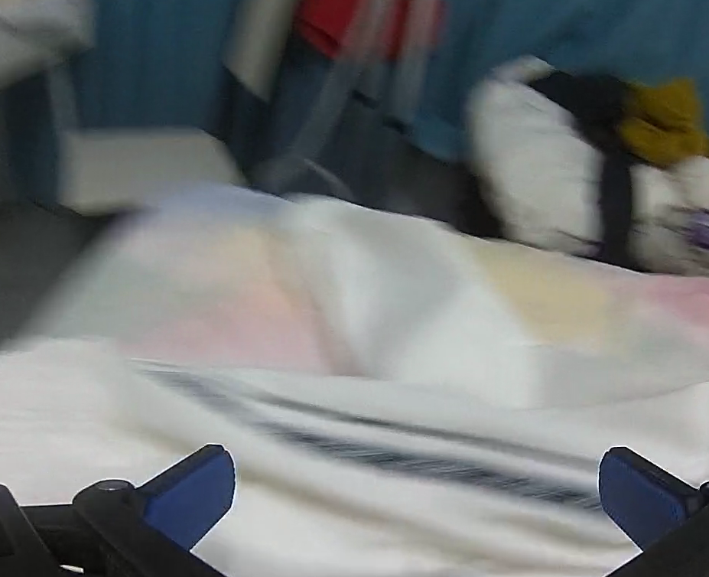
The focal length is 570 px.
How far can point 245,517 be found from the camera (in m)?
0.32

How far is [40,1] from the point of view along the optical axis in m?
1.14

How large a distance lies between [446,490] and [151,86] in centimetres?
164.3

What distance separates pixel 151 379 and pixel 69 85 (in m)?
1.69

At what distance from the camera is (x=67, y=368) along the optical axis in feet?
1.14

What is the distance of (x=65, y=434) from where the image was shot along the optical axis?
320 millimetres

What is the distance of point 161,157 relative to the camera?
130.8 centimetres

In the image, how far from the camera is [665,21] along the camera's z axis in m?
1.26

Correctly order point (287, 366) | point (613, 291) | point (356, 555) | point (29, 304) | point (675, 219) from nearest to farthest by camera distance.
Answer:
1. point (356, 555)
2. point (287, 366)
3. point (613, 291)
4. point (675, 219)
5. point (29, 304)

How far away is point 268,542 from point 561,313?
1.395 feet

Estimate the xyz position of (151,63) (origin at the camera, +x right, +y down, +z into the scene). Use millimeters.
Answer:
(-636, -689, 1591)

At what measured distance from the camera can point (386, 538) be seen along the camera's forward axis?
0.32 m

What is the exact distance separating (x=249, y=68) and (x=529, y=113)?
0.65 meters

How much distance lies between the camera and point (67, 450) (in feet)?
1.03

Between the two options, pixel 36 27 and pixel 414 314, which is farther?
pixel 36 27

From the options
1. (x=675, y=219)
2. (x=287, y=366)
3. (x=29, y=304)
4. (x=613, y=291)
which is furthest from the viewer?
(x=29, y=304)

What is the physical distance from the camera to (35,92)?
1.56 m

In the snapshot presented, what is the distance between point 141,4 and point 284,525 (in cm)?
166.2

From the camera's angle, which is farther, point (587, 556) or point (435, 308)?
point (435, 308)

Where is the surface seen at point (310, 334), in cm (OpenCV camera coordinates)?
(-3.9, 3.9, 49.8)

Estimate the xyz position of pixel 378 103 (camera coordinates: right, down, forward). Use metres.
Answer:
(0.057, -0.490, 1.469)

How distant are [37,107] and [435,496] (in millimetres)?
1796

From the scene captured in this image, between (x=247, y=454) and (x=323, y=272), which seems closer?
(x=247, y=454)
